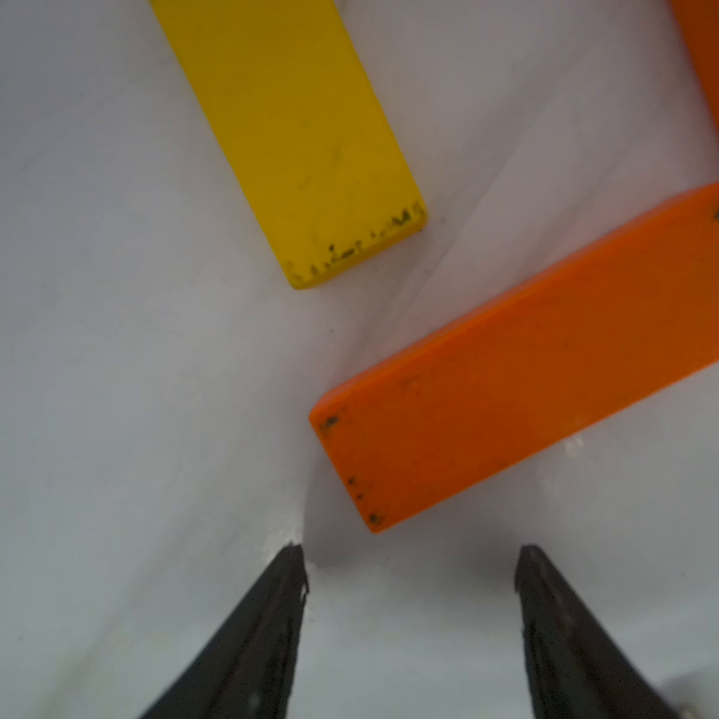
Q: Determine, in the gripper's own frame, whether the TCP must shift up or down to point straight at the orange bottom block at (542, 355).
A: up
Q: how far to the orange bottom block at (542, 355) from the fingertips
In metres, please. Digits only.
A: 0.06
